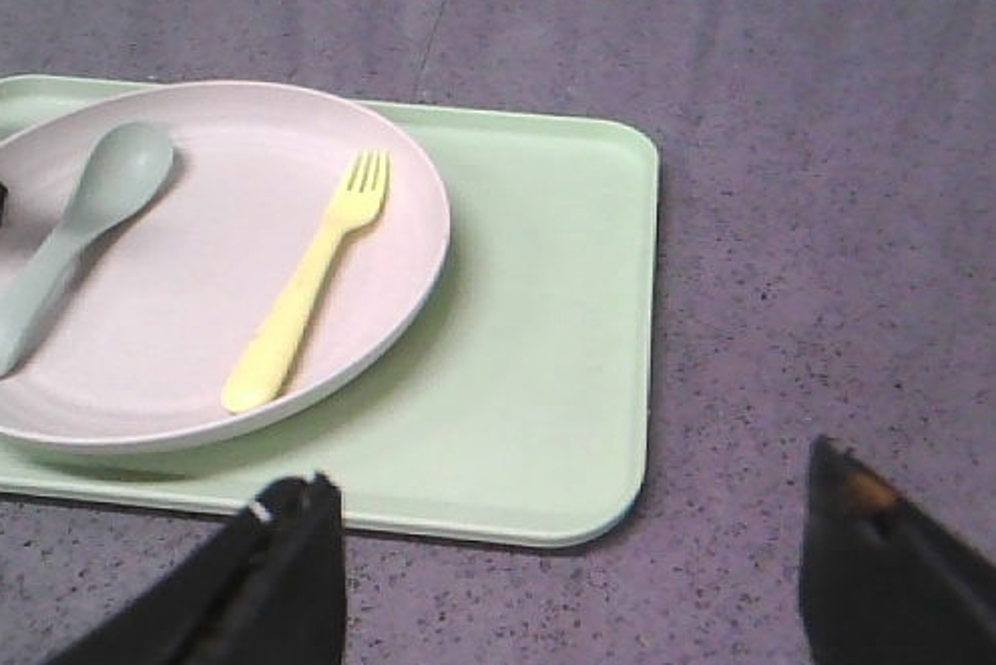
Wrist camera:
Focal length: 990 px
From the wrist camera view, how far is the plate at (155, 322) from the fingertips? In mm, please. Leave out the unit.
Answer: 351
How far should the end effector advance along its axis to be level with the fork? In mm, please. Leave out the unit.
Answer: 249
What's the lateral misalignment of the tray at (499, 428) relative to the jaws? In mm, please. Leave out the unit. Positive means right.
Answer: -24
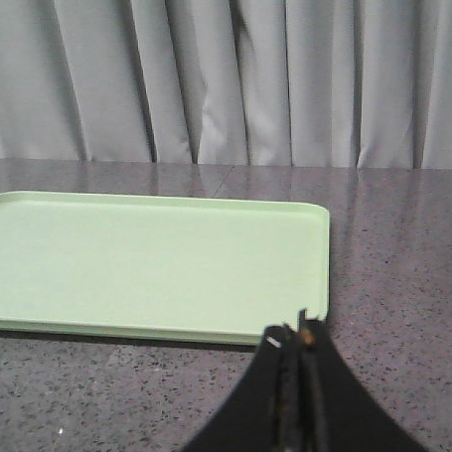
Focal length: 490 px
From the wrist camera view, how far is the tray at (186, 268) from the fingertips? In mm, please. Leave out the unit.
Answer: 298
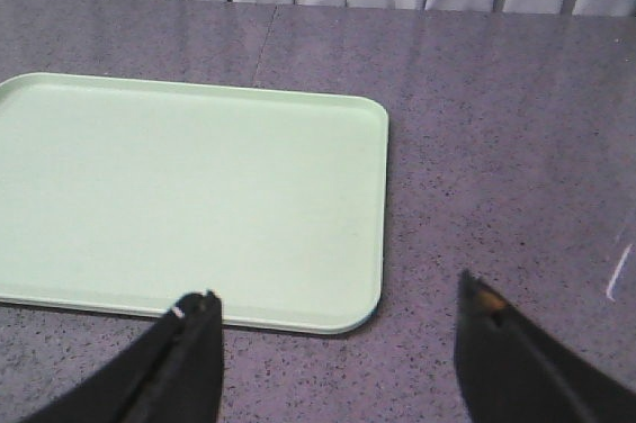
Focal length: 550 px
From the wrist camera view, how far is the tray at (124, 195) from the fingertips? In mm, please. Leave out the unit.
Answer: 359
